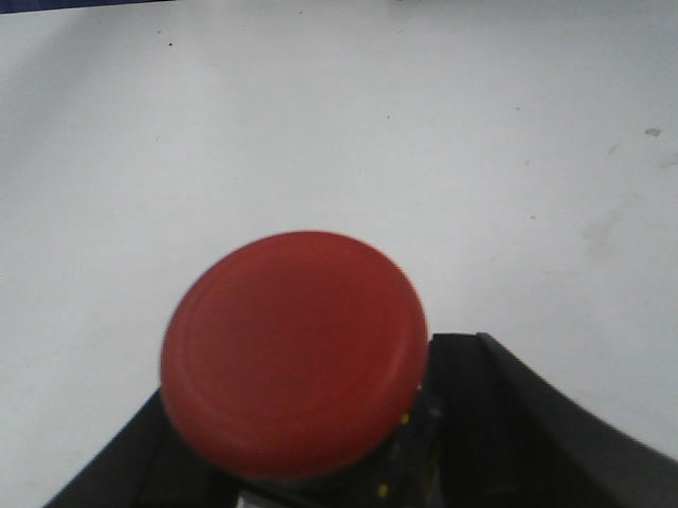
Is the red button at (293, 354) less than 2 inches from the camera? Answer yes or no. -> No.
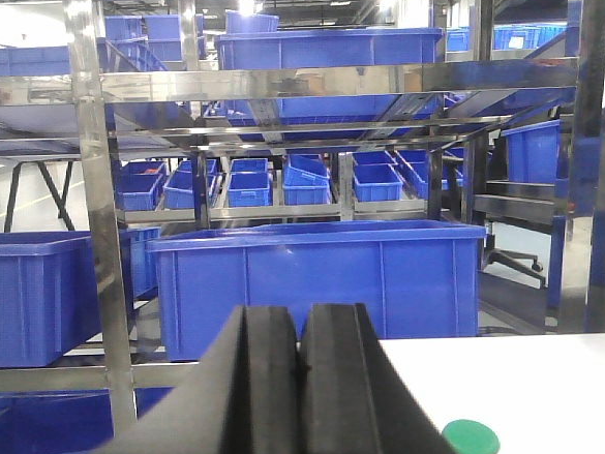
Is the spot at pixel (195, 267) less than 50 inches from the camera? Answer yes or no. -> Yes.
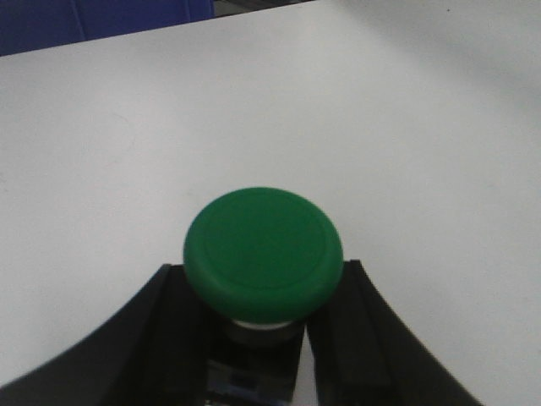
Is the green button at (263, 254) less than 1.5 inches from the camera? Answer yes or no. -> No.
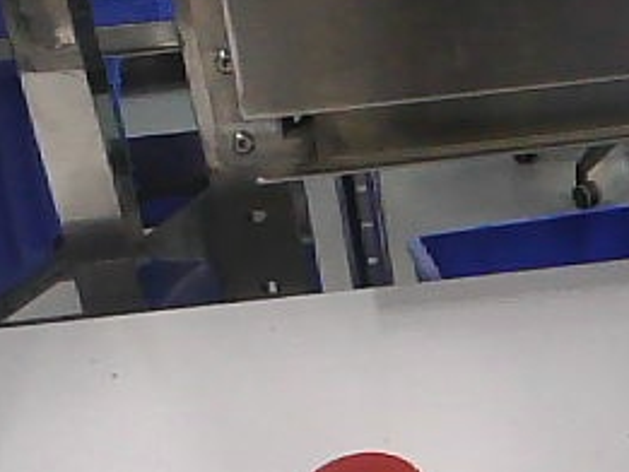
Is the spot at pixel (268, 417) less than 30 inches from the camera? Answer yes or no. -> Yes.
